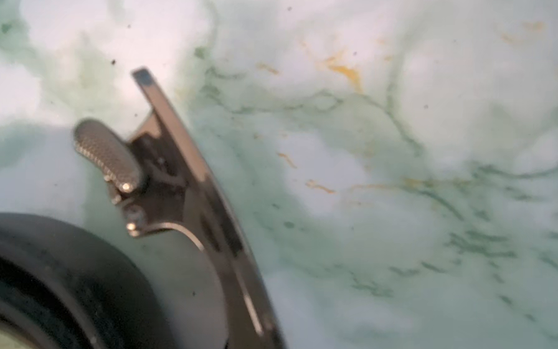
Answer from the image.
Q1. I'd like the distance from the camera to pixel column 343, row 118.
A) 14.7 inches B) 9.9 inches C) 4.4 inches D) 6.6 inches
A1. C

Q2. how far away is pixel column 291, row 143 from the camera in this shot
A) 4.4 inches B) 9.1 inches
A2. A

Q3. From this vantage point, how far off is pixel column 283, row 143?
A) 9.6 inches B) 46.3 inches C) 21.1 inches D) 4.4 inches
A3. D

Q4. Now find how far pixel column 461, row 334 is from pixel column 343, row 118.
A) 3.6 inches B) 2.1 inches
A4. B

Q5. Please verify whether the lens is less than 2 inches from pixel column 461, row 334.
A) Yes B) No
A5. B

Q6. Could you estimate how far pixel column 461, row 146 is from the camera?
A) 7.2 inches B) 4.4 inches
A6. B

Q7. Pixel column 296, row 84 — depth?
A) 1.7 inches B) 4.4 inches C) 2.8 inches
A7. B

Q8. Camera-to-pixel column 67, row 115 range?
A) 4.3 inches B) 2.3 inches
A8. A

